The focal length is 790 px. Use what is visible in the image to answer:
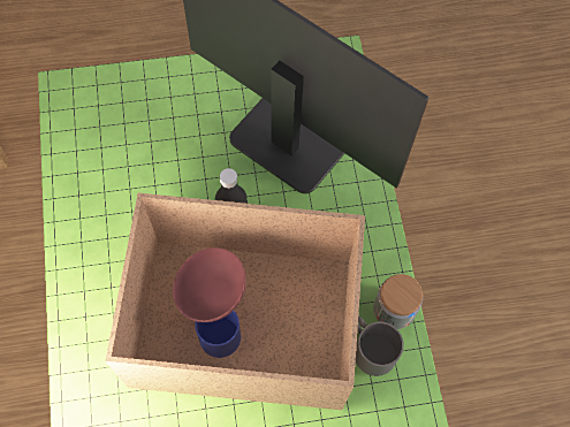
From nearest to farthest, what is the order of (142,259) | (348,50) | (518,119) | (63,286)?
1. (348,50)
2. (142,259)
3. (63,286)
4. (518,119)

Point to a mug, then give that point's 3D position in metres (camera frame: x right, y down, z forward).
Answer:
[220, 335], at (-0.123, 0.233, 1.497)

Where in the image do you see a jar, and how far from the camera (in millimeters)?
(399, 300), 1431 millimeters

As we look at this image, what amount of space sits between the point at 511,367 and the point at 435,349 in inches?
9.48

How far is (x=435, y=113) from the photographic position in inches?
110.38

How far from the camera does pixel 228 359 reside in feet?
4.86

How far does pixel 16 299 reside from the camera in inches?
98.55

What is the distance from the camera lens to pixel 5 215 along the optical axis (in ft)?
8.59

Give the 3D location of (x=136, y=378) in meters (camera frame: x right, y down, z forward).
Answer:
(-0.258, 0.286, 1.364)

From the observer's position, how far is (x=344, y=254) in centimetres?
153.0

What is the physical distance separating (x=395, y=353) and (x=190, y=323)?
1.299 feet

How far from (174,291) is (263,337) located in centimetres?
20.4

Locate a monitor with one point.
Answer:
[299, 82]

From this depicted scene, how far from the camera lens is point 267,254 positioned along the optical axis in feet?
5.15

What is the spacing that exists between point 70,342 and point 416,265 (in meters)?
1.37

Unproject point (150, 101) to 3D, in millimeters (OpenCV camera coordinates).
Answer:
(-292, -242, 1709)

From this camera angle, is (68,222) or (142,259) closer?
(142,259)

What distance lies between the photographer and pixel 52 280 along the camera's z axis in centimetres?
154.3

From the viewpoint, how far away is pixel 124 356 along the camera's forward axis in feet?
4.49

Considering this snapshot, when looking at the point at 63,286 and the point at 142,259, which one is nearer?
the point at 142,259
